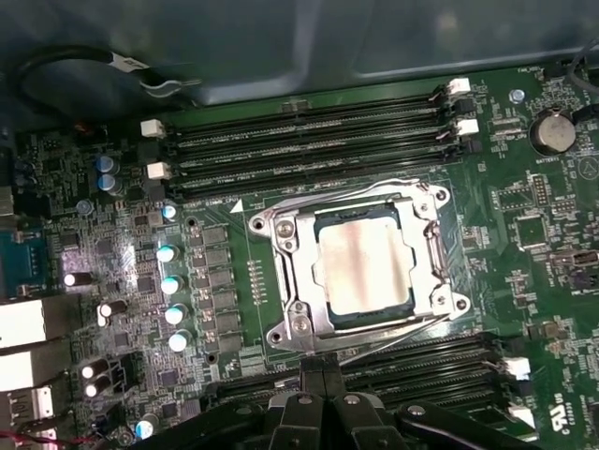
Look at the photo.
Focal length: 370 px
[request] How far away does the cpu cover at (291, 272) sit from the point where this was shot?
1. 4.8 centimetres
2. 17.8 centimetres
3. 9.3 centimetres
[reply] 2.
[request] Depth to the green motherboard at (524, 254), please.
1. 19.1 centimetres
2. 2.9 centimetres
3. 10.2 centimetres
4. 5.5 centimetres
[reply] 1.
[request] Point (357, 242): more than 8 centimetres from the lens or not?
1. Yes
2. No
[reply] 1.
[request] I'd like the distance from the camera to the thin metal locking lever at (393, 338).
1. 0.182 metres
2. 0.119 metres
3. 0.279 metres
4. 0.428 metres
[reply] 1.
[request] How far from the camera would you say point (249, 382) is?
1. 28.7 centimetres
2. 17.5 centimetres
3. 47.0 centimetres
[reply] 2.
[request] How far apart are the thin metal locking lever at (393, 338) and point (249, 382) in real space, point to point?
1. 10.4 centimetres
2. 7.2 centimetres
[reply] 2.
